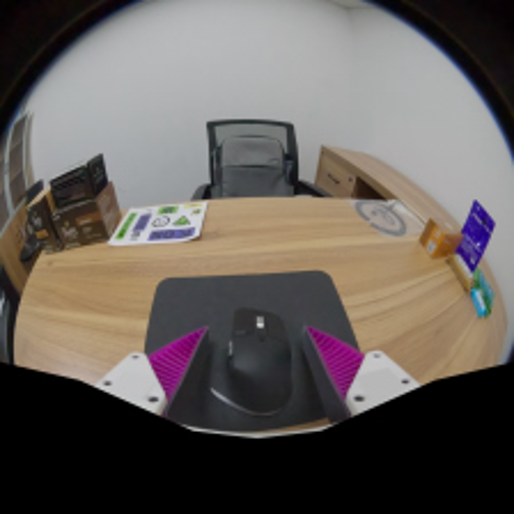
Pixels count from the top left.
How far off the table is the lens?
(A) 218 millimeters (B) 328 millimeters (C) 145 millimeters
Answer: A
